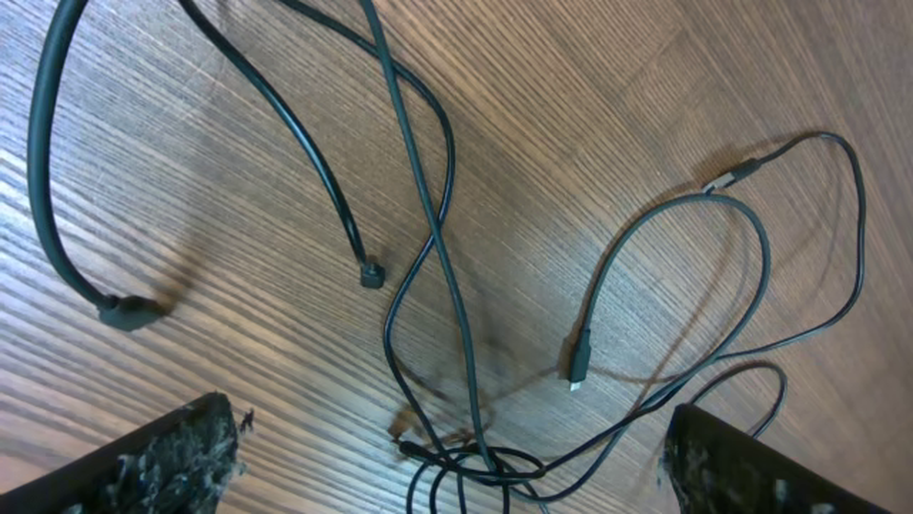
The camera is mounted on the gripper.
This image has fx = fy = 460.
> tool tip to the plug at 581,350, distance please
Measure in centimeters. Return JSON.
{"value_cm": 19.4}
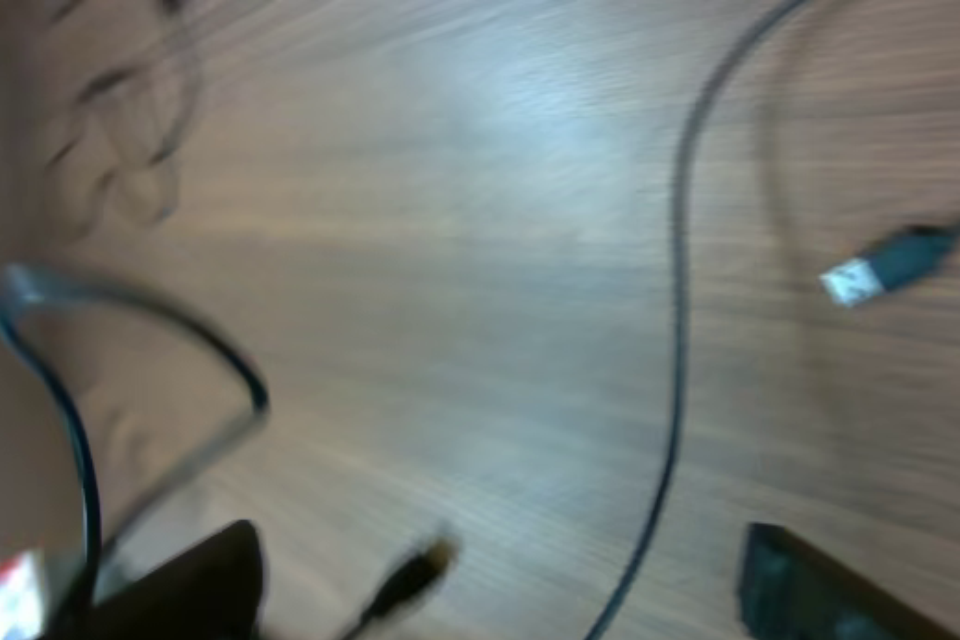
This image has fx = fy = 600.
> tool tip to the plug at 907,256, distance please
Measure in centimeters. Return JSON.
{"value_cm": 16.3}
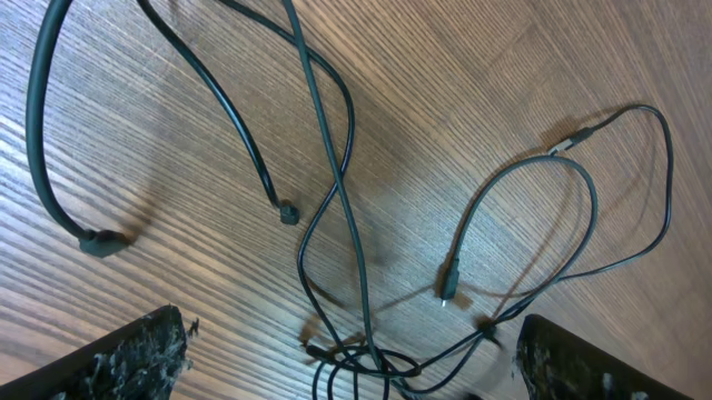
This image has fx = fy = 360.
> tool tip to the plug at 448,287, distance please
Measure in centimeters. Return JSON.
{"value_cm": 19.9}
